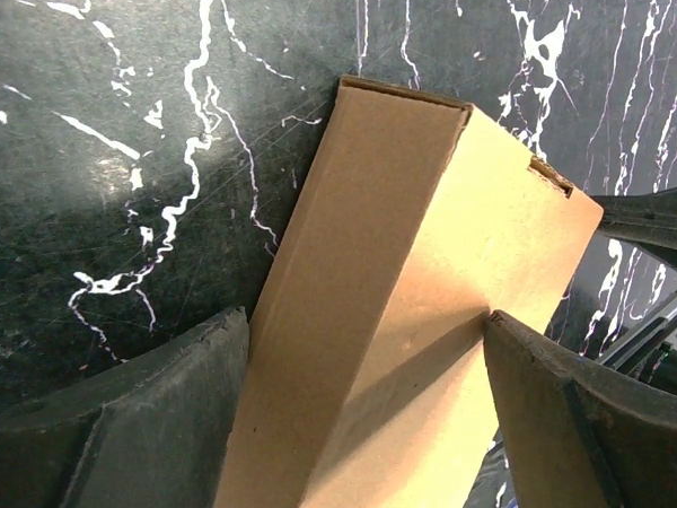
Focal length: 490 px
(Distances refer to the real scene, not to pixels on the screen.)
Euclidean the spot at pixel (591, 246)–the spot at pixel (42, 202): 287mm
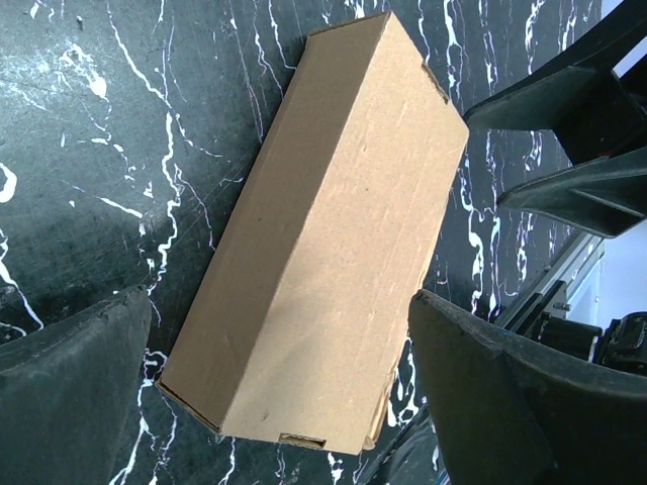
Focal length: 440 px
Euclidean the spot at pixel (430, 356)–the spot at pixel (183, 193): 116mm
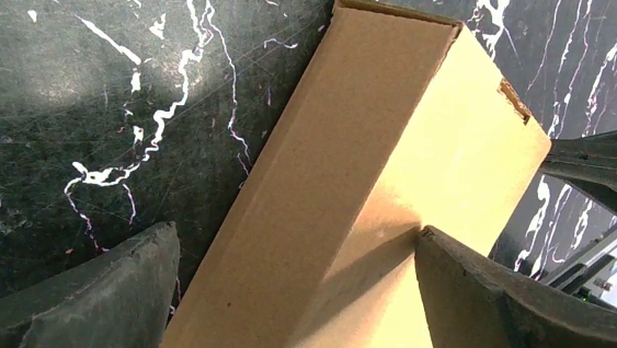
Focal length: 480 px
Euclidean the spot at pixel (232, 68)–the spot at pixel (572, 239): 402mm
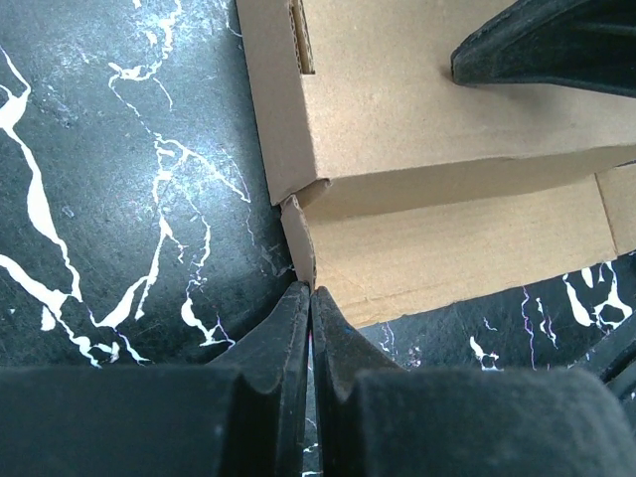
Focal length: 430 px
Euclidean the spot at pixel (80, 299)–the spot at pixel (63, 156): 49mm
